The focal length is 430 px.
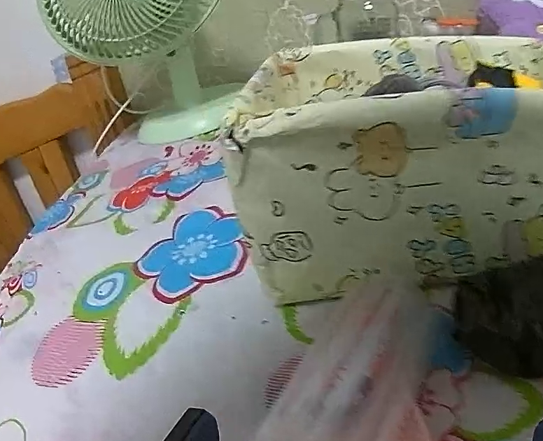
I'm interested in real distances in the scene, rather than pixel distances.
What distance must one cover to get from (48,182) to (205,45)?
0.37 m

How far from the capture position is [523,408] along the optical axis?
130mm

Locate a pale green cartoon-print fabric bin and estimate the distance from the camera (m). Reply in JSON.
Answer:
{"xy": [439, 185], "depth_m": 0.165}

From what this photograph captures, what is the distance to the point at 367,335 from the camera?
15.4 cm

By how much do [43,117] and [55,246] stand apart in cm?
41.2

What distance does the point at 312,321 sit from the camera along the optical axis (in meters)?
0.20

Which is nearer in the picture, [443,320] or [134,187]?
[443,320]

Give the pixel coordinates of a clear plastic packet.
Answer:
[348,367]

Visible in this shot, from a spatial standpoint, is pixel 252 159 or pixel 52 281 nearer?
pixel 252 159

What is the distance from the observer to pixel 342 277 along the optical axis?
0.637 feet

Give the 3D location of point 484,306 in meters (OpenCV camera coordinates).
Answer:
(0.082, 0.032, 0.150)

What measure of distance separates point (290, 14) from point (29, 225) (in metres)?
0.63

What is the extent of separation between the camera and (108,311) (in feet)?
0.83

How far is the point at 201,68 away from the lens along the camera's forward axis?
64.2 centimetres

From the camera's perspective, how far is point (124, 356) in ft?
0.70

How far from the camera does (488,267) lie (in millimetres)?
183

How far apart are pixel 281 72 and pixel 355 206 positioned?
0.463 ft

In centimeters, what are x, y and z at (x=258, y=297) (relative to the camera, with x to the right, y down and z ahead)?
(-0.7, 4.0, 22.7)

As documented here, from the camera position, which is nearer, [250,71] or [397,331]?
[397,331]
